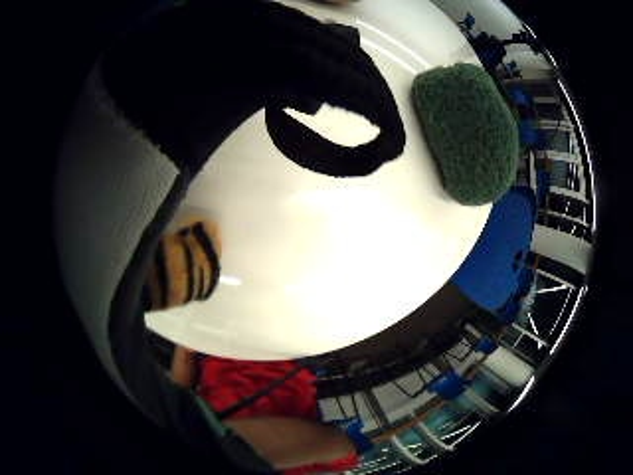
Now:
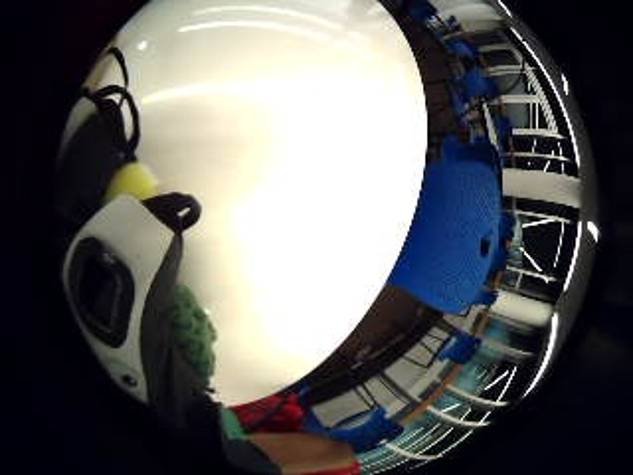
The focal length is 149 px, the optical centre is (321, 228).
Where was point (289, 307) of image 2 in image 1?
[452, 222]
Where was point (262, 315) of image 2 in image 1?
[444, 218]
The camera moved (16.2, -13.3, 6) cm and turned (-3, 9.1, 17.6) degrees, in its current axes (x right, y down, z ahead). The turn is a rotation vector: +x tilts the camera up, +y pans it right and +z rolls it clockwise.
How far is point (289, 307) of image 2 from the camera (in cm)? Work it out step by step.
Same point in image 1: (452, 222)
Lens distortion: too large to triangulate
Estimated depth ≈ 11.8 cm
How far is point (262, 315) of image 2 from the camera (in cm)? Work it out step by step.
Same point in image 1: (444, 218)
Lens distortion: too large to triangulate
Estimated depth ≈ 10.7 cm
